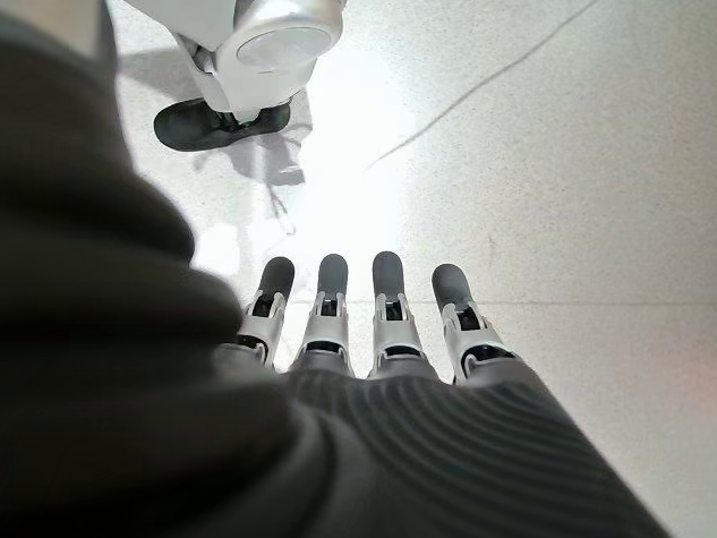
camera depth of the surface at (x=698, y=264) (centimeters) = 64
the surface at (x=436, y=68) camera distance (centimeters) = 49
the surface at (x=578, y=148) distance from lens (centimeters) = 55
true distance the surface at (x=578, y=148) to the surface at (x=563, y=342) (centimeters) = 32
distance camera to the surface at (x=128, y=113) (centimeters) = 43
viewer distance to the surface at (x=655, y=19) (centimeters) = 54
